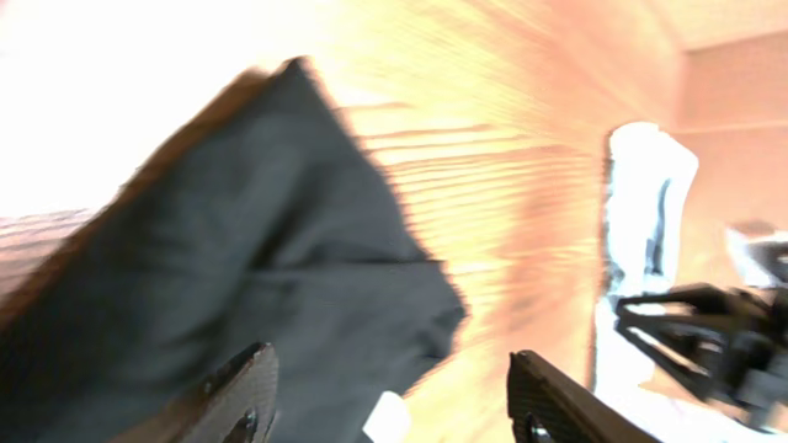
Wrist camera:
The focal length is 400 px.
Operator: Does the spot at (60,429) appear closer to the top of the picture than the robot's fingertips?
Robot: No
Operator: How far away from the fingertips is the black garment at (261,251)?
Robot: About 13.3 cm
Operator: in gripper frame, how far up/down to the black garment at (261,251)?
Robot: Down by 3.3 cm
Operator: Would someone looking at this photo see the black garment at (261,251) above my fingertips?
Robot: Yes
